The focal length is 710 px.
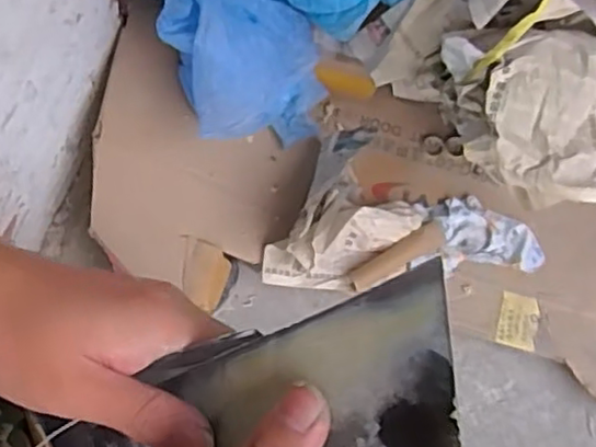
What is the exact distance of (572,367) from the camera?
1346 mm

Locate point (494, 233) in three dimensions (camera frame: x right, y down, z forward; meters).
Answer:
(0.364, 0.021, 1.370)

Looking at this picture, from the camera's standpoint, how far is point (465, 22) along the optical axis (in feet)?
4.023

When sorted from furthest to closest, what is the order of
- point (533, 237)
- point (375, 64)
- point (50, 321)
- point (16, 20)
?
point (533, 237) → point (375, 64) → point (16, 20) → point (50, 321)

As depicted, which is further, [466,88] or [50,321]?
[466,88]

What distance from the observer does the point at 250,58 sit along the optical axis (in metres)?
1.100

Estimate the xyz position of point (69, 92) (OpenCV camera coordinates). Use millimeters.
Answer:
(-385, -221, 1186)

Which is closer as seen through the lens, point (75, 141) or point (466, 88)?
point (466, 88)

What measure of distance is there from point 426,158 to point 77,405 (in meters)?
1.203

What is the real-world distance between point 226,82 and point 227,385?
88.6 cm

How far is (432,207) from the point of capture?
1.376 meters

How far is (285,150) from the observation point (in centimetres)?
134.5

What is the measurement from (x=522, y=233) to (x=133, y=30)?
0.808 metres

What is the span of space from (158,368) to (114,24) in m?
1.062

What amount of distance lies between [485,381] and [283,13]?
0.771 m

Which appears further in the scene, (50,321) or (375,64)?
(375,64)

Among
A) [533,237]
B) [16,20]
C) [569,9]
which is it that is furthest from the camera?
[533,237]

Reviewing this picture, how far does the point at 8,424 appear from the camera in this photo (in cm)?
48.1

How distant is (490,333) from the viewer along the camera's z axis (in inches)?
53.18

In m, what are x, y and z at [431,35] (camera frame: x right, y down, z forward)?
(0.227, -0.323, 1.277)

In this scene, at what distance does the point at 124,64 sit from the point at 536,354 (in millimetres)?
922

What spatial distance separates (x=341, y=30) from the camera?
1.150 meters
